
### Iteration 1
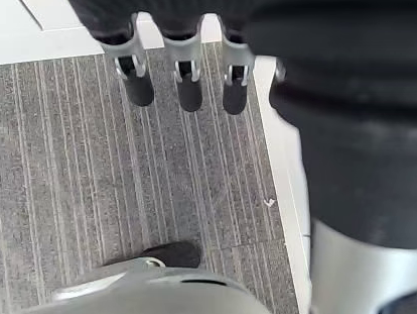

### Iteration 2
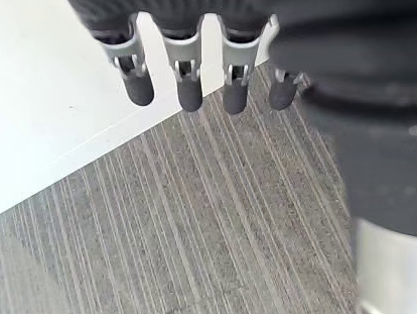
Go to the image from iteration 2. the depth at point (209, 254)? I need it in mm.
Roughly 622 mm from the viewpoint.

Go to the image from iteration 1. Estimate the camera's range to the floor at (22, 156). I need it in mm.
About 584 mm.

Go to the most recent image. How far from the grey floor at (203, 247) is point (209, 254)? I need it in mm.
Approximately 19 mm.

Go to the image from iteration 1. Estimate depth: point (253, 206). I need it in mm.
586 mm, roughly.

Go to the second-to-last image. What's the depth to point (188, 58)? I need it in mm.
About 198 mm.

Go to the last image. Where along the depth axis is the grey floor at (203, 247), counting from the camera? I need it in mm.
Roughly 629 mm.

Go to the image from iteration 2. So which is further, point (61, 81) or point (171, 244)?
The more distant is point (171, 244).

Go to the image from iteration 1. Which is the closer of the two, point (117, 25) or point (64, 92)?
Point (117, 25) is nearer the lens.

